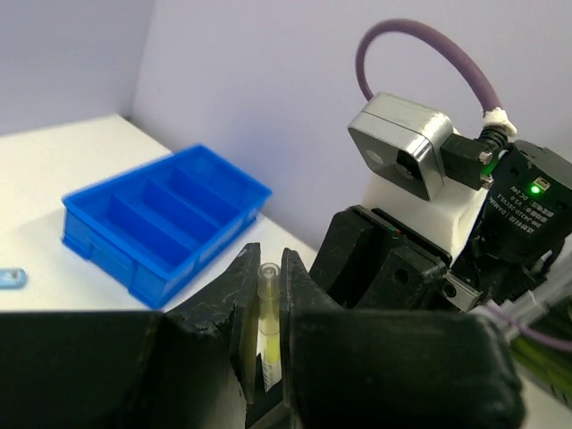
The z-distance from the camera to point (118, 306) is 49 centimeters.
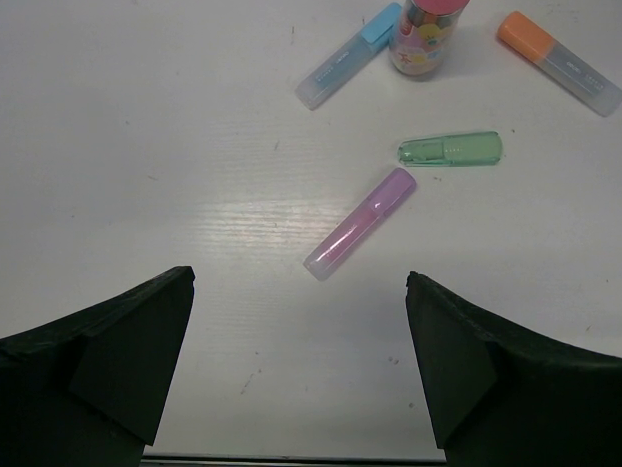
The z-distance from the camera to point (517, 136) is 34 centimeters.
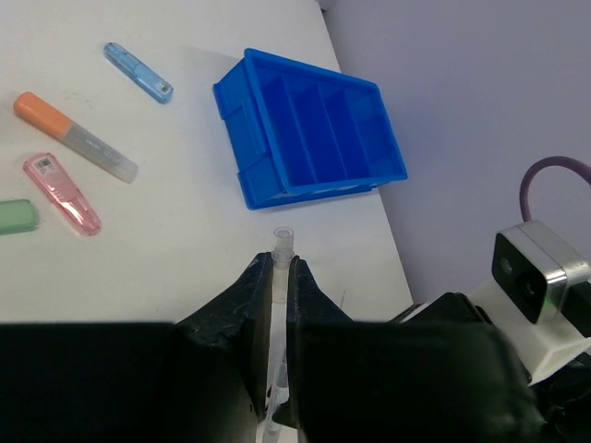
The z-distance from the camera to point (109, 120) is 39 centimeters.
